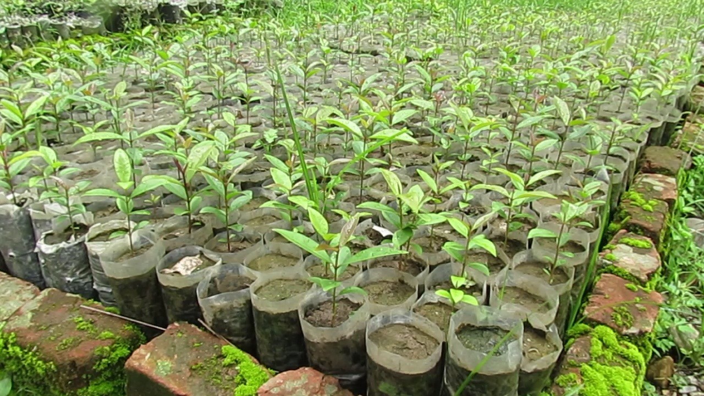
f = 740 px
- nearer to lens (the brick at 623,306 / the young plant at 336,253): The young plant
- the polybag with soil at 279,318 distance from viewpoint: 888 mm
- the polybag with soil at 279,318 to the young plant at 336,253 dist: 106 mm
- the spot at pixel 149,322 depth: 990 mm
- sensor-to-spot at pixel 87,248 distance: 1003 mm
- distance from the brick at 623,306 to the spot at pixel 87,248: 730 mm
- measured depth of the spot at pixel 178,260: 982 mm
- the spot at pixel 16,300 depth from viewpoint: 1032 mm
